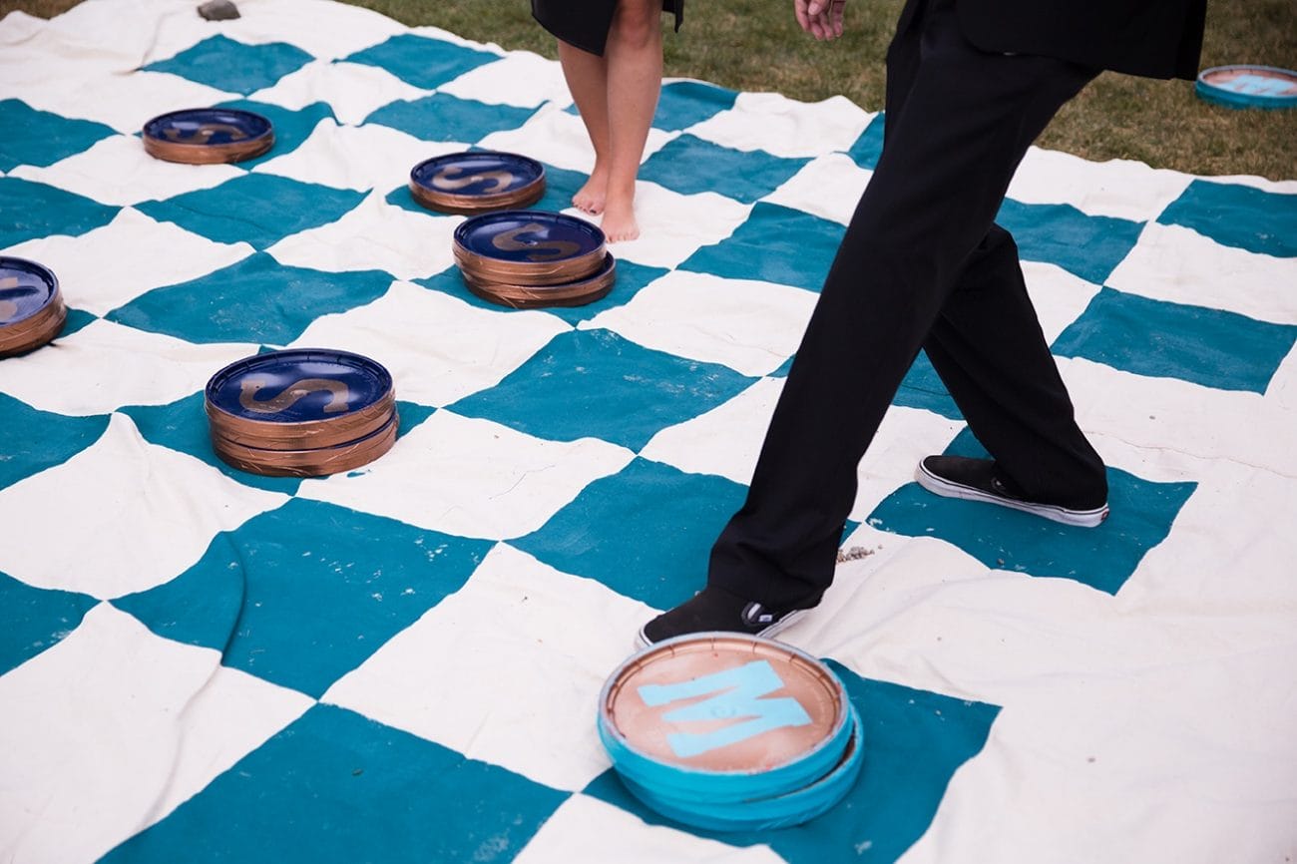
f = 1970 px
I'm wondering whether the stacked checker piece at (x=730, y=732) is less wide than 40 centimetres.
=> yes
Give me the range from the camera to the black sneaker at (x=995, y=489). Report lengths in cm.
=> 276.2 centimetres
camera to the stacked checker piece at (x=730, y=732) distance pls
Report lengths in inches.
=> 88.1 inches
